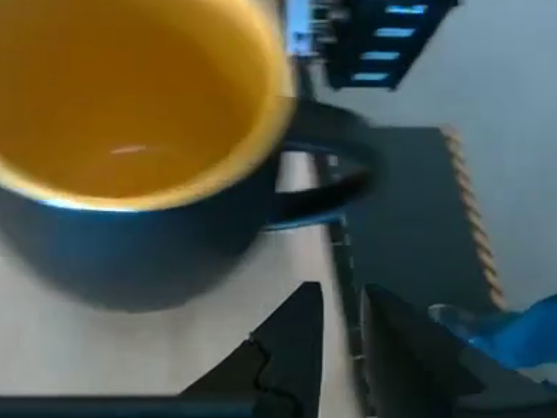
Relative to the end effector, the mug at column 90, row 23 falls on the left.
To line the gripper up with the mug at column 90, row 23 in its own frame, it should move 7.4 centimeters to the left and 6.4 centimeters up.
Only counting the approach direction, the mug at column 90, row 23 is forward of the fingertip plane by 5.3 centimeters.
